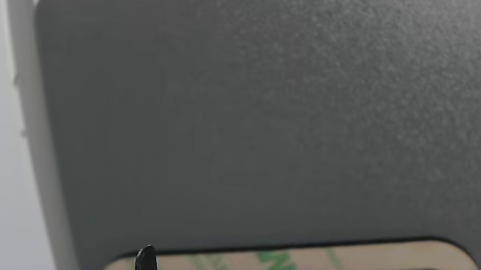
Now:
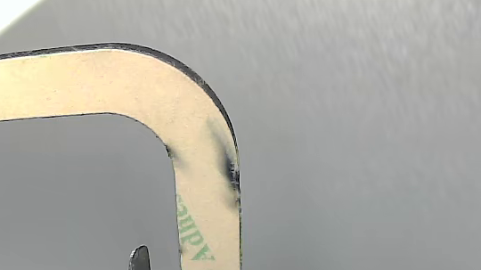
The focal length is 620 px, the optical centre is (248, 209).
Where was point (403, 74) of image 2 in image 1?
out of view
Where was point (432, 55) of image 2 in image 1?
out of view
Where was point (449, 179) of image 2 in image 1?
out of view
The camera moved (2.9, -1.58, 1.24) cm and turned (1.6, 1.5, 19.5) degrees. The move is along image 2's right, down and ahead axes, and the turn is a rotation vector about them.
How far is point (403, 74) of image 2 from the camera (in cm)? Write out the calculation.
Same point in image 1: out of view, so can't triangulate
Depth ≈ 19.5 cm
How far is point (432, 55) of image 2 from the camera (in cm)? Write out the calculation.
Same point in image 1: out of view, so can't triangulate
Depth ≈ 19.2 cm
